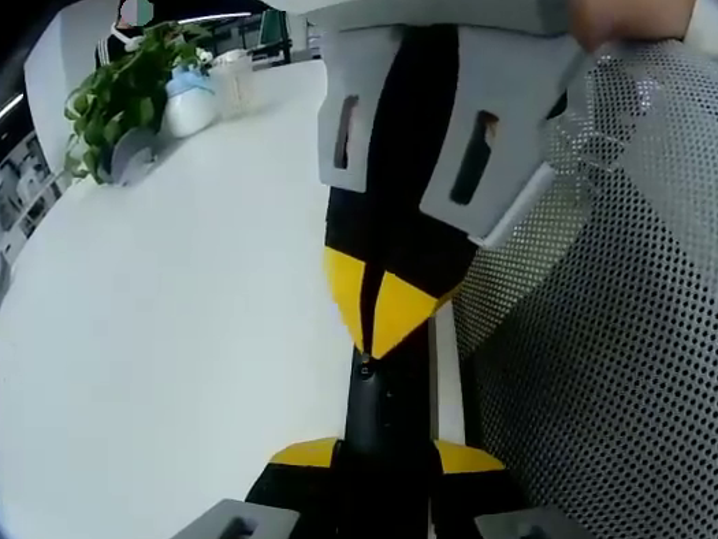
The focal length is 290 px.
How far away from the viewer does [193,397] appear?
0.457ft

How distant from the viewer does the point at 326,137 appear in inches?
3.78

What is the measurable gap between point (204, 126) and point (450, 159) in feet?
1.916

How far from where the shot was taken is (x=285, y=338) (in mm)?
162

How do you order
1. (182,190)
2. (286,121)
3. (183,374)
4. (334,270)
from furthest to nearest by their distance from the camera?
1. (286,121)
2. (182,190)
3. (183,374)
4. (334,270)

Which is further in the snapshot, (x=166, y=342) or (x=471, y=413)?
(x=166, y=342)

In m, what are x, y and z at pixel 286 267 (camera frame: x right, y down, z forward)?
(-0.051, -0.002, 0.198)

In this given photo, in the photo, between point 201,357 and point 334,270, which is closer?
point 334,270

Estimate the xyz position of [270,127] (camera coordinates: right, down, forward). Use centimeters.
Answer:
(-13.9, -21.7, 39.0)

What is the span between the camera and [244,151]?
1.125 ft

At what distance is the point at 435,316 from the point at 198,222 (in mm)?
231

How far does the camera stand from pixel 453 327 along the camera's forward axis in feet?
0.506

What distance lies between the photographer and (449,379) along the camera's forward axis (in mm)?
134

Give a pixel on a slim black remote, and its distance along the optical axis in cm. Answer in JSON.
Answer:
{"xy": [380, 416], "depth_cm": 10.2}

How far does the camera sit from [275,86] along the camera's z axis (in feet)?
2.019

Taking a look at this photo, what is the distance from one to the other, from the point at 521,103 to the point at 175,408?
0.688ft

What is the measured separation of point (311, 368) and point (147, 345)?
0.431 feet

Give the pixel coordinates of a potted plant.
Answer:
[129, 84]

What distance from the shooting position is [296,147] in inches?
12.87
